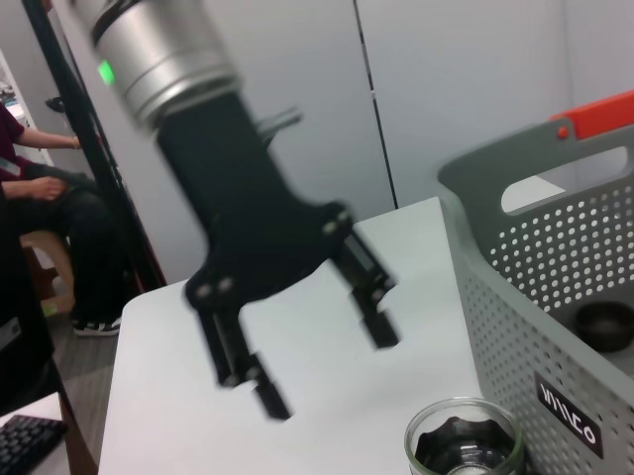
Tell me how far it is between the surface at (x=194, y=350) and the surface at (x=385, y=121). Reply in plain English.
As the crow flies, the surface at (x=194, y=350) to the surface at (x=385, y=121) is 47.0 cm.
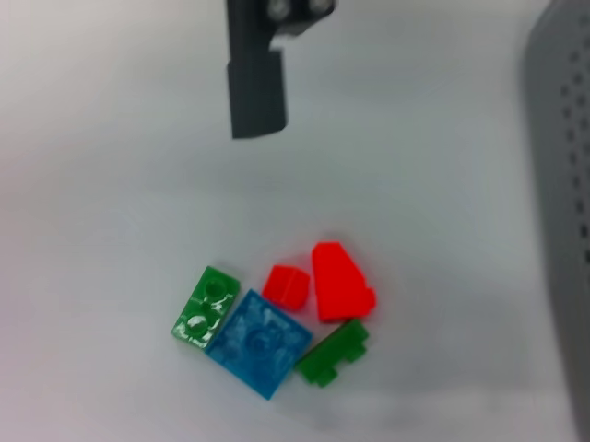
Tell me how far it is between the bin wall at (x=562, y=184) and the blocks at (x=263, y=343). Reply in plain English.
As the crow flies, the bin wall at (x=562, y=184) to the blocks at (x=263, y=343) is 13.9 cm.
